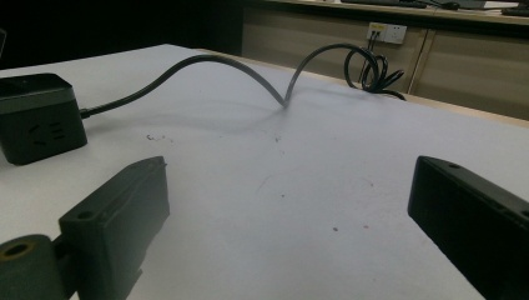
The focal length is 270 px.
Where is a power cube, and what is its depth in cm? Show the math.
Pixel: (40, 115)
Opposite edges: (27, 75), (47, 157)
Apparent size = sqrt((47 - 27)**2 + (157 - 75)**2) = 84 px
Real size ~ 7.2 cm
Distance = focal length * real size / apparent size = 270 * 7.2 / 84 = 23.1 cm
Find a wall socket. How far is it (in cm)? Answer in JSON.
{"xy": [386, 31], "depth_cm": 128.2}
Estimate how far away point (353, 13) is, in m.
1.325
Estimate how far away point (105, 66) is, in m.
0.476
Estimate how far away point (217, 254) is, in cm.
16.1
